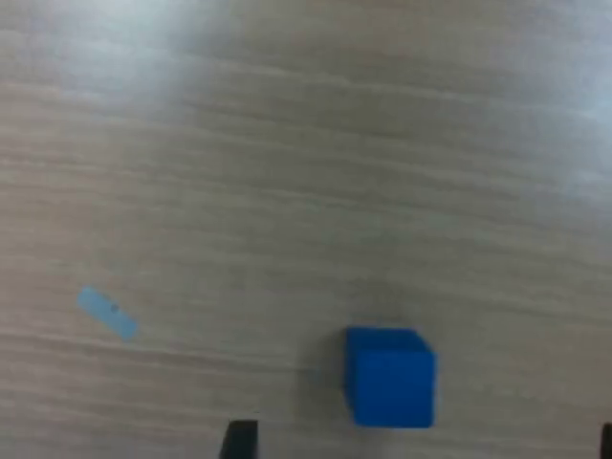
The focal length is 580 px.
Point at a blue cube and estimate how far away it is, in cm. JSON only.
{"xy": [389, 372], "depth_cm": 18.5}
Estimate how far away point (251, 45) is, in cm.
19.8
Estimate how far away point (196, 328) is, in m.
0.208
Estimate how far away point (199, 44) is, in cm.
19.7
